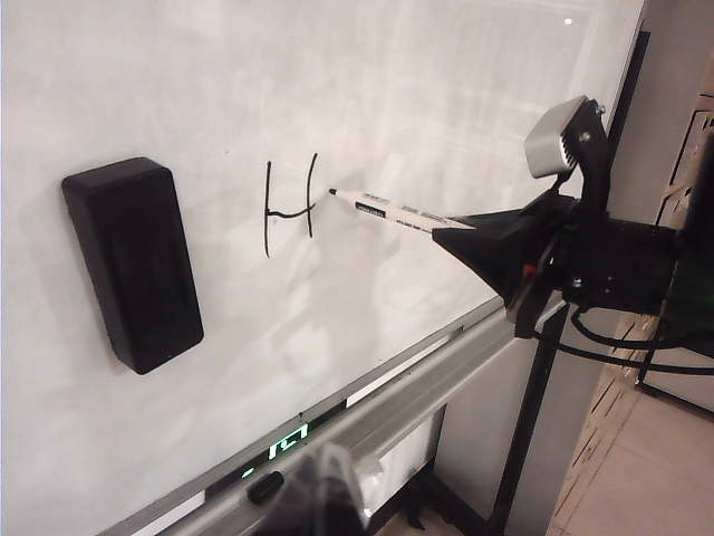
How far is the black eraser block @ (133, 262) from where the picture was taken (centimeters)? The depth is 28.2 cm.
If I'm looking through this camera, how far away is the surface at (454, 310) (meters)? Close to 0.742 m.
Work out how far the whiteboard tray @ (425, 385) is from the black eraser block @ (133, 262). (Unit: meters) Just about 0.457 m.
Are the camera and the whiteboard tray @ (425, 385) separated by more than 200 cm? No.
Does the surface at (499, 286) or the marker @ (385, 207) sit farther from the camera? My answer is the marker @ (385, 207).
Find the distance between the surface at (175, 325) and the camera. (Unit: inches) 12.7 in.
